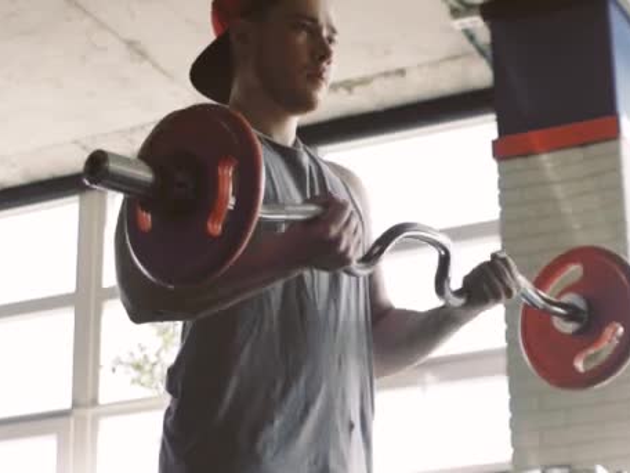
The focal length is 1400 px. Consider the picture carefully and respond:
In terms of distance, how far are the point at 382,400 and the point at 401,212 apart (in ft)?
3.00

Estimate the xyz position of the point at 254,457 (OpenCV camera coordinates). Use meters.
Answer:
(-0.08, 0.29, 1.83)

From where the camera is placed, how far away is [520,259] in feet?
18.0

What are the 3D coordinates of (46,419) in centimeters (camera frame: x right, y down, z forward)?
(-144, 98, 759)

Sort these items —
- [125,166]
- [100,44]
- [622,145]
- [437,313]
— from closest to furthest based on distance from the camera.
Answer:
[125,166] < [437,313] < [622,145] < [100,44]

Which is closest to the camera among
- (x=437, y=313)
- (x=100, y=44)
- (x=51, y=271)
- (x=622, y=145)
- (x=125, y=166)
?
(x=125, y=166)

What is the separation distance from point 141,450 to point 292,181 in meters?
5.53

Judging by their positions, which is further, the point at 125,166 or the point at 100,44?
the point at 100,44

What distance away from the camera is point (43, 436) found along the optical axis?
7606mm

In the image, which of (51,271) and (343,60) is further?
(51,271)

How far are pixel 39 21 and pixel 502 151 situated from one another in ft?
7.05

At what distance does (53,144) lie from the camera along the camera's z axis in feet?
24.8

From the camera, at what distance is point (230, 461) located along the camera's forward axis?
1.82 meters

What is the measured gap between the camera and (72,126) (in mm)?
7347

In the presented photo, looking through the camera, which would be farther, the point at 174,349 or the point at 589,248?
the point at 174,349

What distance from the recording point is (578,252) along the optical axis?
2.47 metres

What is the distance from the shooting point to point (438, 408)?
6480 millimetres

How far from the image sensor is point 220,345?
6.18 ft

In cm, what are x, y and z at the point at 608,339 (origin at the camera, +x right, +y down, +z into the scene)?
(50, 17, 237)

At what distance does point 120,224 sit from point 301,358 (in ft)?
1.04

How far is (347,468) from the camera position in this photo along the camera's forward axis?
6.34 feet

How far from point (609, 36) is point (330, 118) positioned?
6.54 ft

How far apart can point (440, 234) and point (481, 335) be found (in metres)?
4.40
